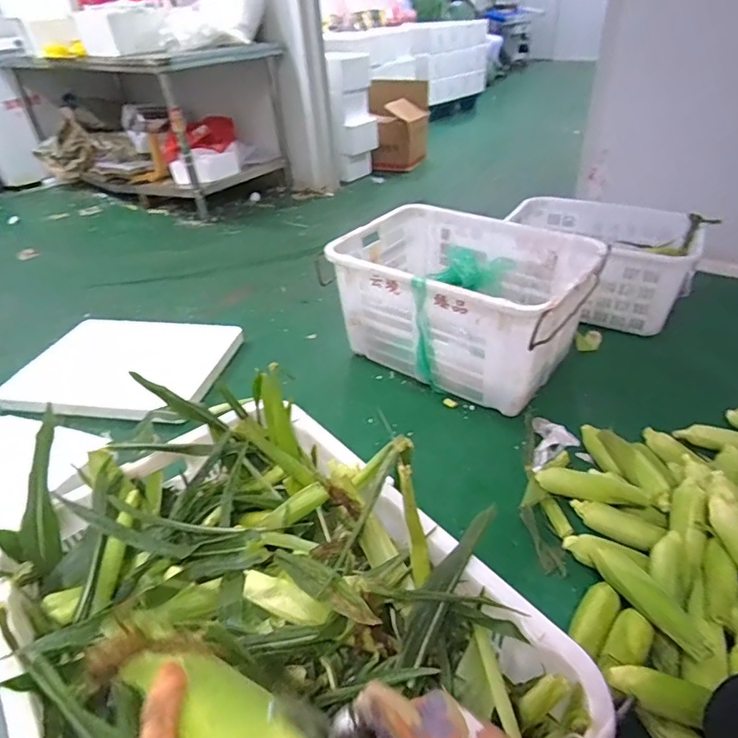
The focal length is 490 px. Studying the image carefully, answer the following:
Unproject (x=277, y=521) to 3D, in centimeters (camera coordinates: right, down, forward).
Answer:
(-12.4, 20.6, 66.9)

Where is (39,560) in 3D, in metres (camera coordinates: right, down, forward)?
(-0.445, 0.259, 0.674)

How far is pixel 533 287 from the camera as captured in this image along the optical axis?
1482 millimetres

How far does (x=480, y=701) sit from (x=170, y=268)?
2000mm

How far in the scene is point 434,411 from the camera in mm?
1350

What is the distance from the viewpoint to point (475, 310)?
46.18 inches

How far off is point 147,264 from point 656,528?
2015 millimetres

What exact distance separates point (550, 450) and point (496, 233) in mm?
694

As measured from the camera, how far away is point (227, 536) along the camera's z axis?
2.146ft

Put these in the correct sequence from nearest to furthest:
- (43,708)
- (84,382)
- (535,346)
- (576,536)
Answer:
(43,708) → (576,536) → (535,346) → (84,382)

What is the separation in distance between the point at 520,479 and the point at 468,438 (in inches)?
6.71

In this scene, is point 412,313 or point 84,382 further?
point 84,382

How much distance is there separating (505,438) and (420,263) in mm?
753

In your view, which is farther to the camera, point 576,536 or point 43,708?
point 576,536

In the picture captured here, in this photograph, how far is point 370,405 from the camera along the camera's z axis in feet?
4.542

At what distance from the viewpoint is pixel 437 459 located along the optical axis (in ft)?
4.014

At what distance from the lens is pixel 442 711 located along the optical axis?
283mm

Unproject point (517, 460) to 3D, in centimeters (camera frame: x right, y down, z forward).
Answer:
(35.6, 21.8, 117.6)

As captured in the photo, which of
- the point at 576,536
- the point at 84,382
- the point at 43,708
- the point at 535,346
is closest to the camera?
the point at 43,708

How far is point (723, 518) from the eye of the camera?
0.857 m

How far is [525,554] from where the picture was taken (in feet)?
3.203

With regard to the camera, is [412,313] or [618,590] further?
[412,313]

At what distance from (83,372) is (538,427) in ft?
4.372
